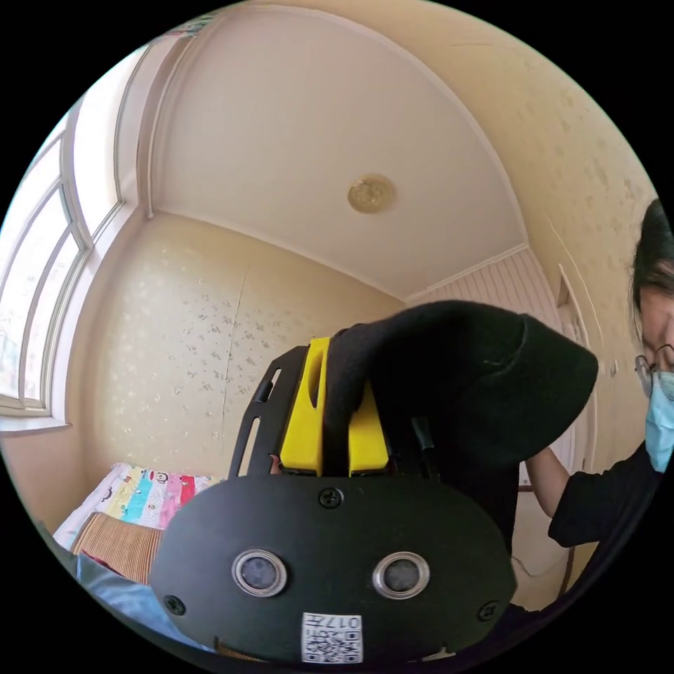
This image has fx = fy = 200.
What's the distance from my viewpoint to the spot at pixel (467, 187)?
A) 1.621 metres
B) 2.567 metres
A
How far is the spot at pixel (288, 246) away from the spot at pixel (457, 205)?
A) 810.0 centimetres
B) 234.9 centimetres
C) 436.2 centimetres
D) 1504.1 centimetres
B
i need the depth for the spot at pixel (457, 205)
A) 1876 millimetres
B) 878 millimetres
A
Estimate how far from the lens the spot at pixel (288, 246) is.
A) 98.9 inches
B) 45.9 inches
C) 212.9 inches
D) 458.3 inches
A
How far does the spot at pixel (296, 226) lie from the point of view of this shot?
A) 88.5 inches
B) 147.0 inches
A
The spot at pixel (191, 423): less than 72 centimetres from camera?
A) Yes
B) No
B
